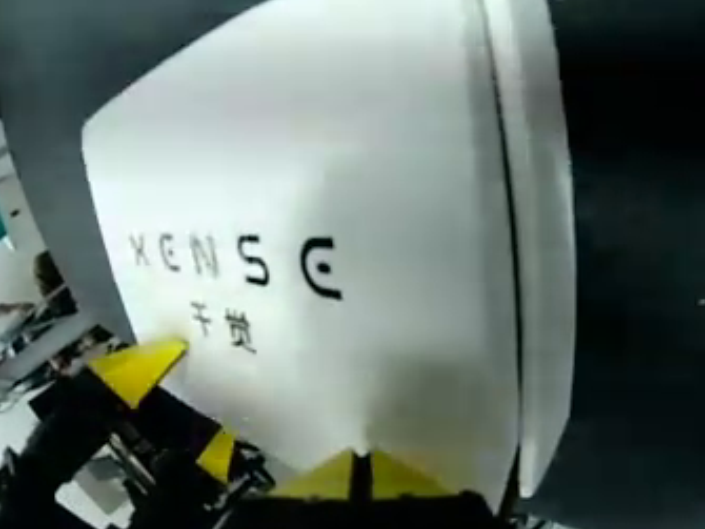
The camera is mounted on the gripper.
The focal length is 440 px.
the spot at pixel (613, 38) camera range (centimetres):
8
